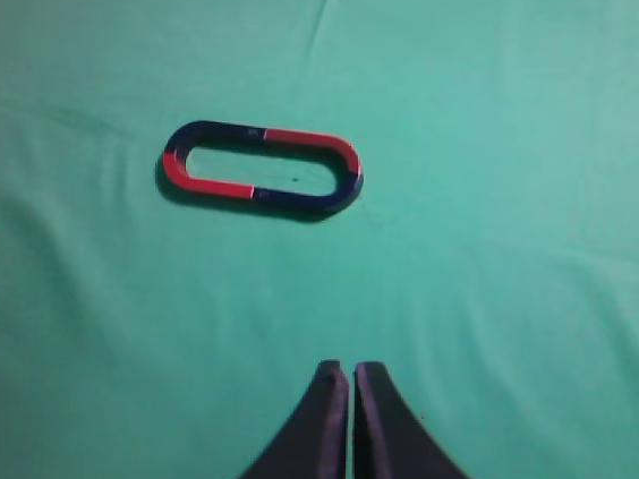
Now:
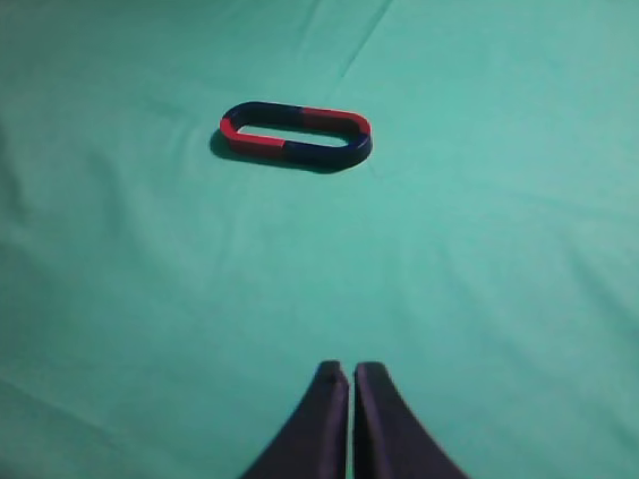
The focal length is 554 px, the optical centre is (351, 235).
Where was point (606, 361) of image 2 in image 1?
[635, 457]
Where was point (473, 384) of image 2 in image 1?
out of view
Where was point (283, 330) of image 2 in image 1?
hidden
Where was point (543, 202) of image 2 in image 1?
[568, 252]
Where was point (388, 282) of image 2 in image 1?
[403, 374]
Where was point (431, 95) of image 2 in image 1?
[427, 91]
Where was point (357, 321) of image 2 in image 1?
hidden
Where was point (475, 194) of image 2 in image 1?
[490, 245]
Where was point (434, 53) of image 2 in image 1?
[426, 17]
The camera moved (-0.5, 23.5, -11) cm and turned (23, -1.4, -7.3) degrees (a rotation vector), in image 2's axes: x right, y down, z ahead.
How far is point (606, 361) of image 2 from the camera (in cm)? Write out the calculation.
Match in image 1: (635, 457)
Lens distortion: small
Corrected for the turn = (635, 457) rotated by (-23, 1.4, 7.3) degrees = (692, 847)
Parallax in y = 847 - 361 = 486 px
Pixels from centre = 847 - 235 = 612 px
Depth = (focal length * move down - pixels from centre * move ahead) / parallax = (554 * 23.5 - 612 * (-11)) / 486 = (13019 - (-6732)) / 486 = 19751 / 486 = 40.6 cm
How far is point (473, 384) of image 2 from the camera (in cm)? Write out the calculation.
Match in image 1: out of view, so can't triangulate
Depth by eye ≈ 40.7 cm
